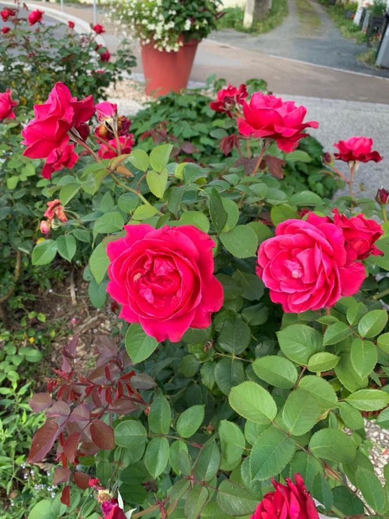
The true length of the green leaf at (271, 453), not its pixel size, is 1.9 in.
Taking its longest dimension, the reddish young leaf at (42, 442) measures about 1.8 in.
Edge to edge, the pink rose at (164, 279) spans 4.0 in.
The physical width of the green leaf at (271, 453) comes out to 1.3 in.
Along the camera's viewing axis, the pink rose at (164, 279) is 20.8 in out.
